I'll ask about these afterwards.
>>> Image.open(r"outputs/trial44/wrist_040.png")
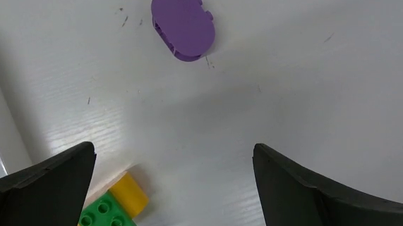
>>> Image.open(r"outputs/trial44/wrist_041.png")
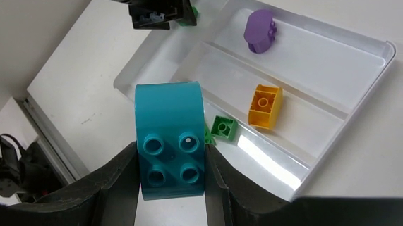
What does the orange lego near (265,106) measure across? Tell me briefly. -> I'd estimate 43 mm.
